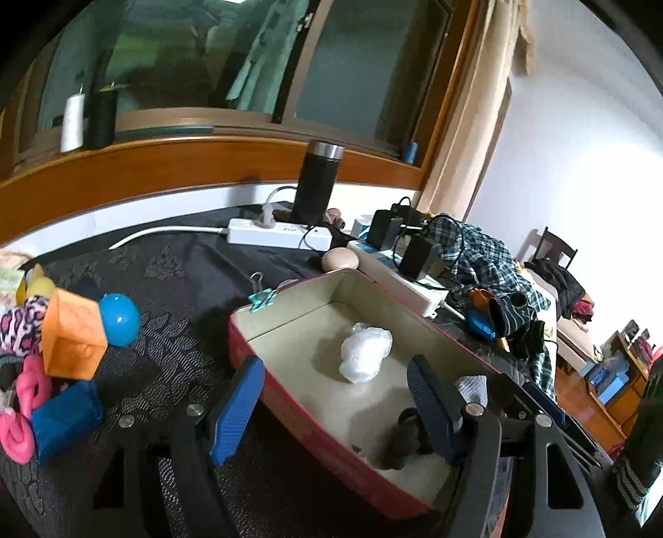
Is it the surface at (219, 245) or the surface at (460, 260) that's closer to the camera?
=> Comparing the surface at (219, 245) with the surface at (460, 260), the nearer to the camera is the surface at (219, 245).
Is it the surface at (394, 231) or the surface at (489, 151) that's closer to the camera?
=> Comparing the surface at (394, 231) with the surface at (489, 151), the nearer to the camera is the surface at (394, 231).
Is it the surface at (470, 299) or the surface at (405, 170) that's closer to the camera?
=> Comparing the surface at (470, 299) with the surface at (405, 170), the nearer to the camera is the surface at (470, 299).
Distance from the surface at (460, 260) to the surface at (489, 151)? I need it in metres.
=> Measured in 3D, the distance from the surface at (489, 151) to the surface at (460, 260) is 2.188 metres.
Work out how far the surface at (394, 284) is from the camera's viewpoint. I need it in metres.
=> Relative to the camera, the surface at (394, 284) sits at a depth of 0.394 metres.
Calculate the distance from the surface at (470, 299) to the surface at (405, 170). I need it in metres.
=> In the real scene, the surface at (470, 299) and the surface at (405, 170) are separated by 0.751 metres, point to point.
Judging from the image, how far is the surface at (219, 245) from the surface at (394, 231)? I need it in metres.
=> Straight-line distance, the surface at (219, 245) to the surface at (394, 231): 0.300 metres.
